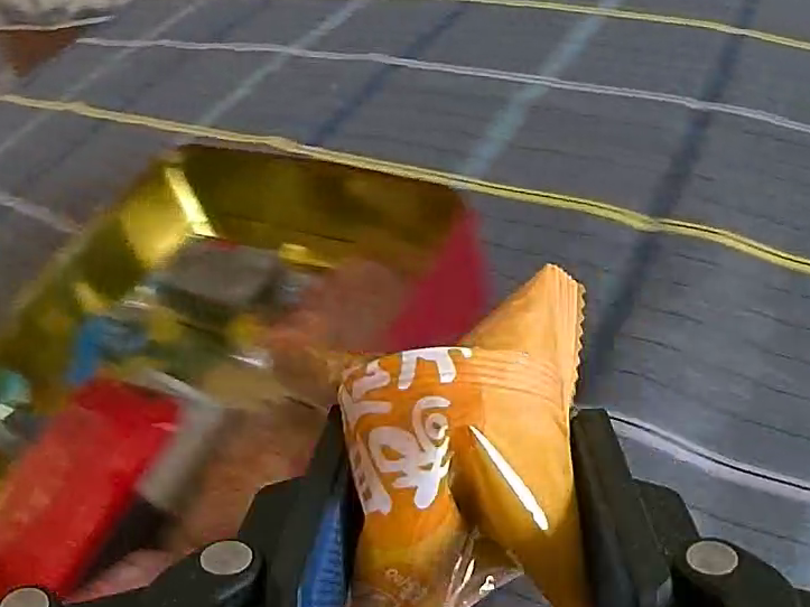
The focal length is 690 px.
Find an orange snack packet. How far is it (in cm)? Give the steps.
Pixel: (461, 432)
Endpoints: (355, 481), (572, 473)
Size in pixels = √((572 − 355)² + (481 − 473)²) = 217 px
Actual size ≈ 3.0 cm
Depth = focal length × actual size / size in pixels = 690 × 3.0 / 217 = 9.5 cm
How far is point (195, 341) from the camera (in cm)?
27.9
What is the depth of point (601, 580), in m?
0.081
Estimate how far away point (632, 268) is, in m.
0.293
